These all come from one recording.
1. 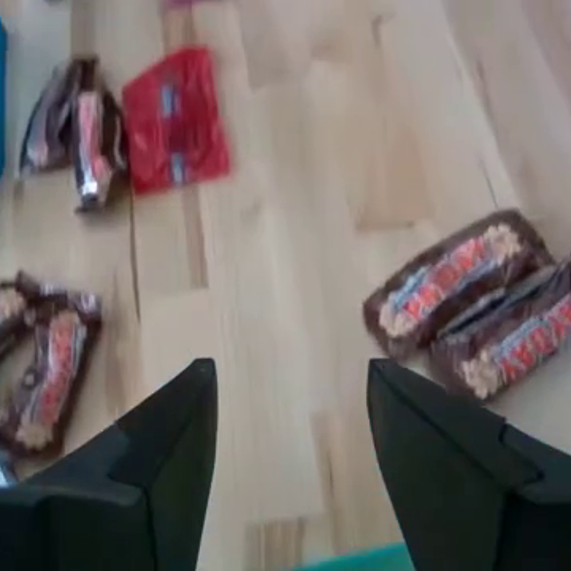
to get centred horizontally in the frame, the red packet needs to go right.
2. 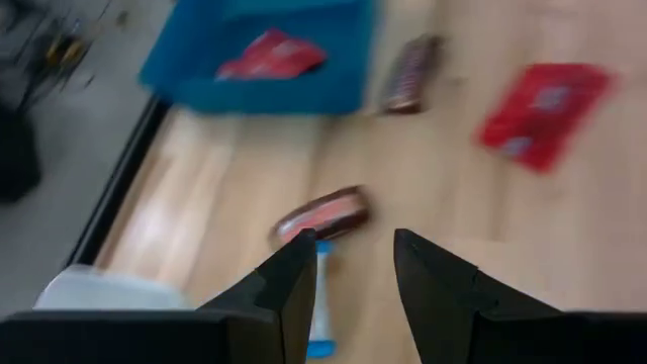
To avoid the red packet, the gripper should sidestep left.
